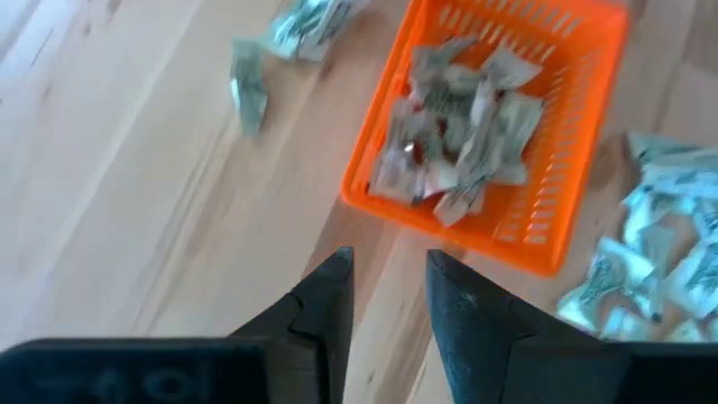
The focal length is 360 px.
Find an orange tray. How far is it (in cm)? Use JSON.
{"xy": [564, 34], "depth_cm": 21.5}
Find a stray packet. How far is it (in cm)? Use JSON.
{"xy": [248, 89], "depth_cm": 22.3}
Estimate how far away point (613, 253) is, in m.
0.232
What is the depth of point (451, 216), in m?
0.218
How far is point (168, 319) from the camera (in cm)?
21.3
